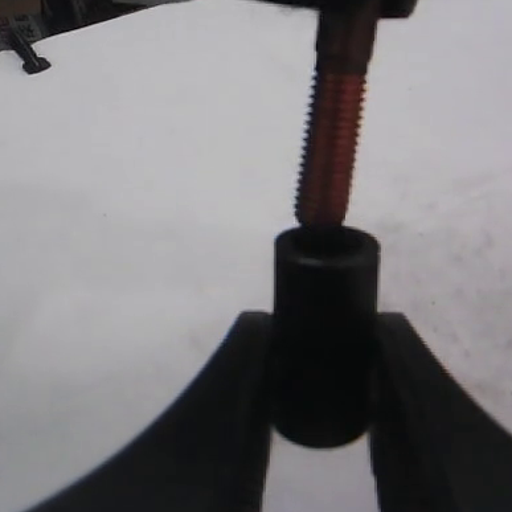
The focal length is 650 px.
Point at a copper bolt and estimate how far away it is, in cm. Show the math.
Pixel: (345, 35)
Endpoints: (322, 226), (349, 13)
Size in pixels = √((349 - 322)² + (226 - 13)²) = 215 px
Actual size ≈ 3.5 cm
Depth = focal length · actual size / size in pixels = 650 · 3.5 / 215 = 10.6 cm
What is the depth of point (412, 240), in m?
0.413
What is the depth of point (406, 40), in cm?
59.6
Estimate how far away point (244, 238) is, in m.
0.426
